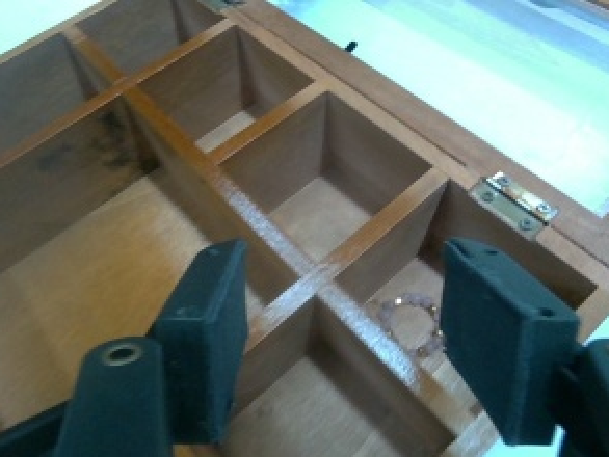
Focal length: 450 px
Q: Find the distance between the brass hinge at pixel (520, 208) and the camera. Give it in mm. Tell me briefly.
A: Along the camera's viewing axis, the brass hinge at pixel (520, 208) is 151 mm out.
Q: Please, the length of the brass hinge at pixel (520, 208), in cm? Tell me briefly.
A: Physically, the brass hinge at pixel (520, 208) is about 2.5 cm in length.
